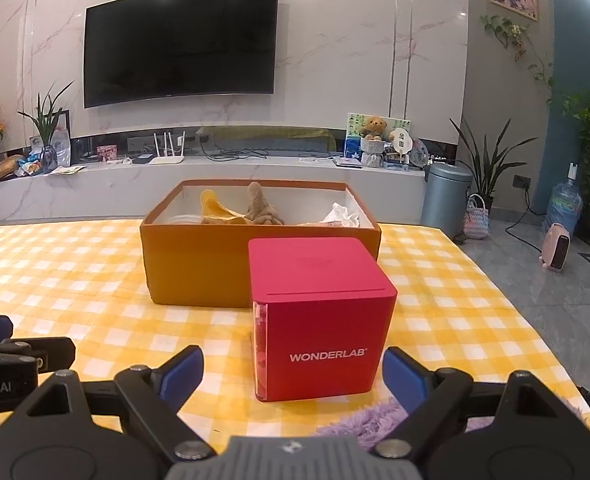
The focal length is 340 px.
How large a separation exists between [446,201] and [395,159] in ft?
1.419

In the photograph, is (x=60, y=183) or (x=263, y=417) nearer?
(x=263, y=417)

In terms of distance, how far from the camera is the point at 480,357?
1.152 ft

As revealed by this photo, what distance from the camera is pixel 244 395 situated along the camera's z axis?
0.299m

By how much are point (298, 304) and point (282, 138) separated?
188.2cm

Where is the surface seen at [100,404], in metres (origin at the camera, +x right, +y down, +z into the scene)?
(-0.053, 0.043, 0.074)

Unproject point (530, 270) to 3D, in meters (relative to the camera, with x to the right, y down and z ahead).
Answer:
(1.226, 0.130, 1.472)

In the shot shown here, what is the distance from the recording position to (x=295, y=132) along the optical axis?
78.39 inches

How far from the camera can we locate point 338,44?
69.09 inches

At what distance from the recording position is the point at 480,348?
36.5 cm

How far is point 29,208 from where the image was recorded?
1840mm

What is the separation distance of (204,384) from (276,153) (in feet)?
6.073

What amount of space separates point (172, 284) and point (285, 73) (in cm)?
175.4

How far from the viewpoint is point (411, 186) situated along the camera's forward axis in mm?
1839

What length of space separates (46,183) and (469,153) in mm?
2781

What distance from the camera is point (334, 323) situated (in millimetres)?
265

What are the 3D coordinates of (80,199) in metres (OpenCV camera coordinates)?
(-1.339, -0.282, 1.836)

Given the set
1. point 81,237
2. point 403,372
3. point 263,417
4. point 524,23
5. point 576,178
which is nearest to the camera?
point 403,372

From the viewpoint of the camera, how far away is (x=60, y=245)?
57.4 cm

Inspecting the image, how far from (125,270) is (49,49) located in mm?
2320

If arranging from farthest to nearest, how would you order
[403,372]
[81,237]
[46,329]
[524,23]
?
[524,23] → [81,237] → [46,329] → [403,372]

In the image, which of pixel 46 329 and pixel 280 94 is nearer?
pixel 46 329

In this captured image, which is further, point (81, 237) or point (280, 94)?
point (280, 94)
